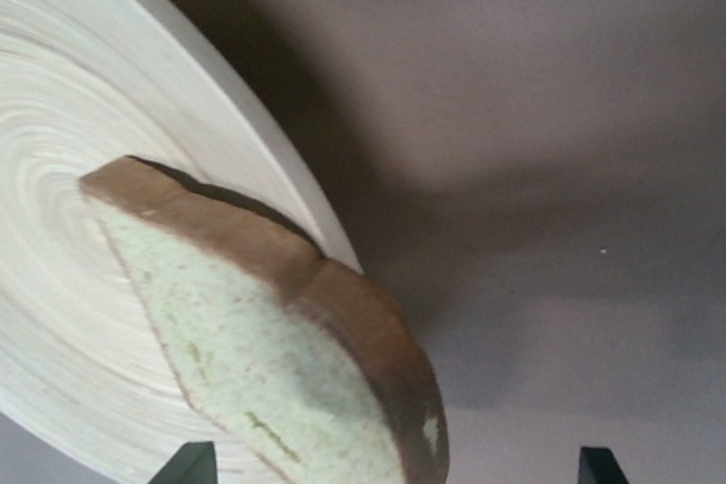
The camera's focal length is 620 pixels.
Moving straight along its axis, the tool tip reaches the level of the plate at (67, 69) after 5.3 cm.
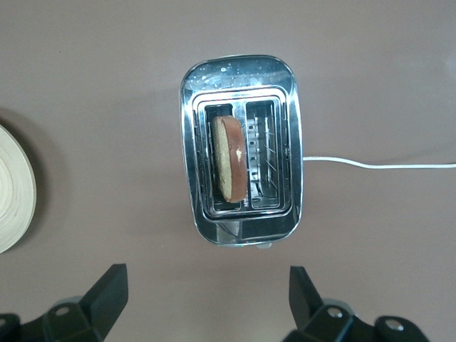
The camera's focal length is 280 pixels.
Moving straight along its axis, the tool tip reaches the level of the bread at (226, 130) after 15.5 cm.
